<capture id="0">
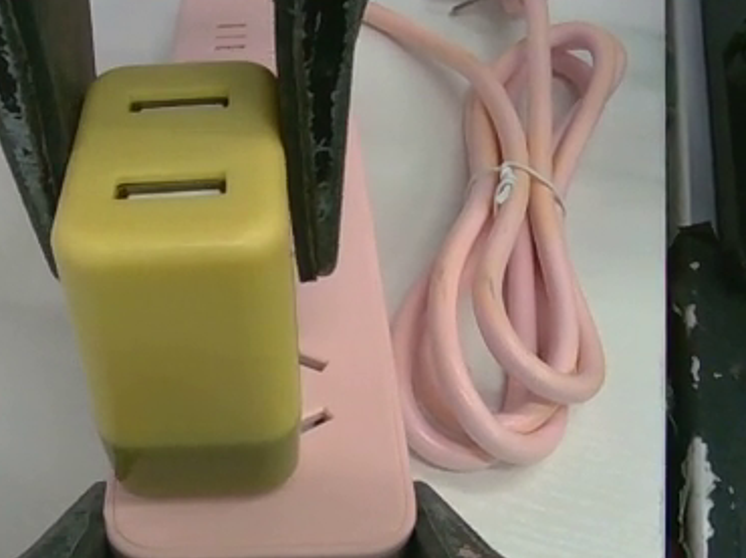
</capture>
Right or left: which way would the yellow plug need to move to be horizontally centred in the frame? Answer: right
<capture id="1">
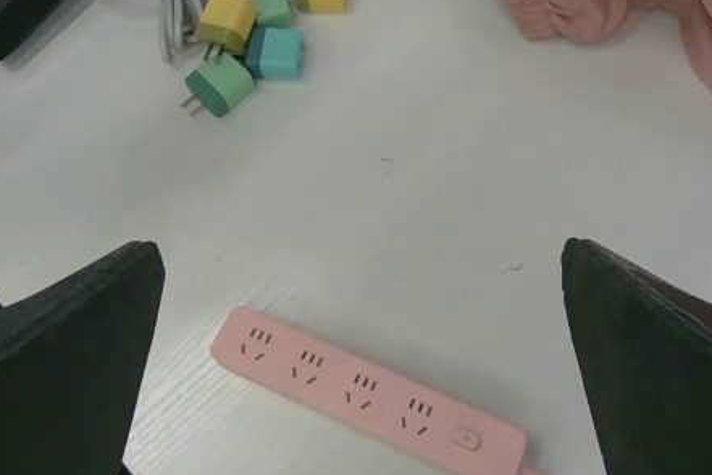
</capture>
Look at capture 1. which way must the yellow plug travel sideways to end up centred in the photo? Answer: right
